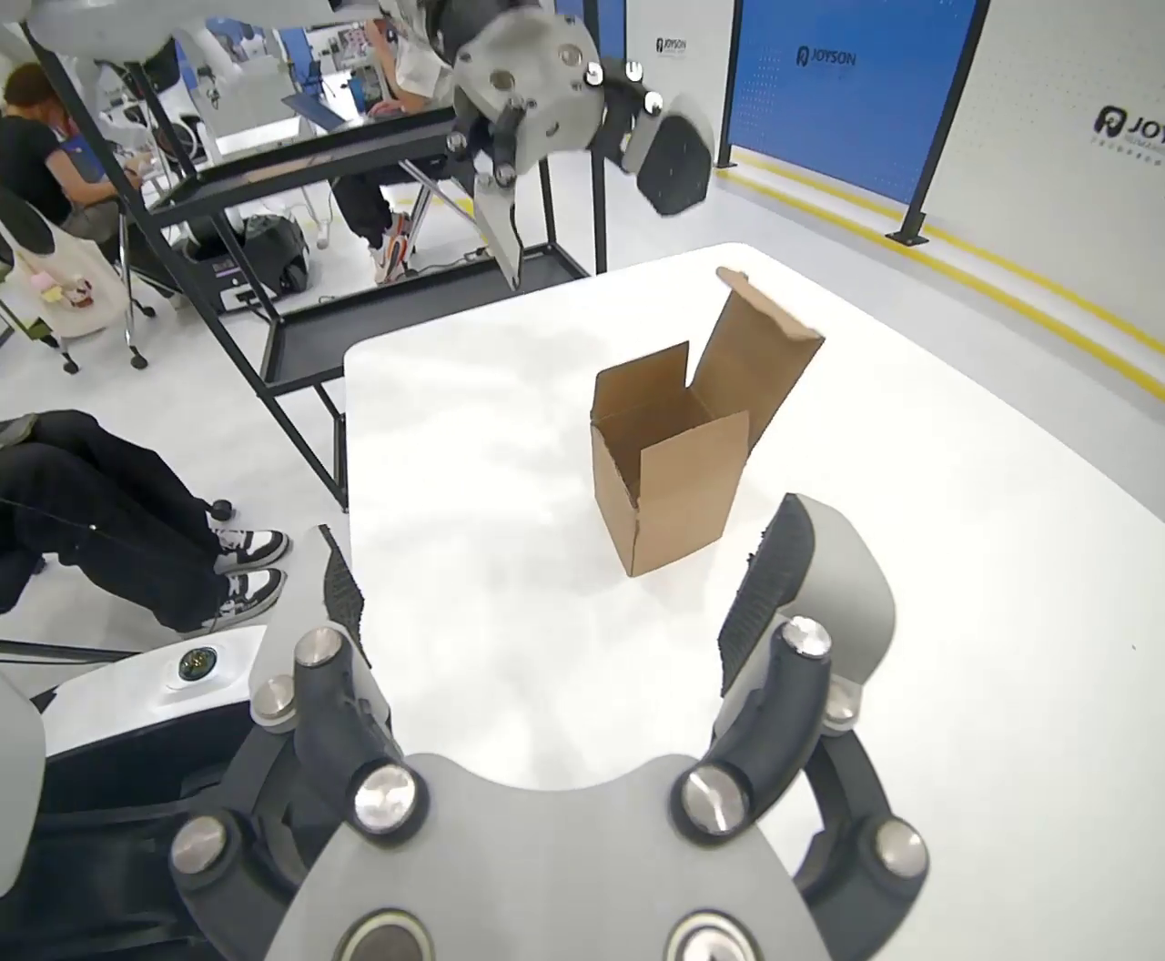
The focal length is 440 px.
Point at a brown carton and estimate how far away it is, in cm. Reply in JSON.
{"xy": [669, 445], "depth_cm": 23.2}
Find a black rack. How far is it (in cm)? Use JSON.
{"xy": [309, 341], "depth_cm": 99.6}
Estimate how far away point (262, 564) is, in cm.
98.9
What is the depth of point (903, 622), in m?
0.272
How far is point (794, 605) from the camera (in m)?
0.080
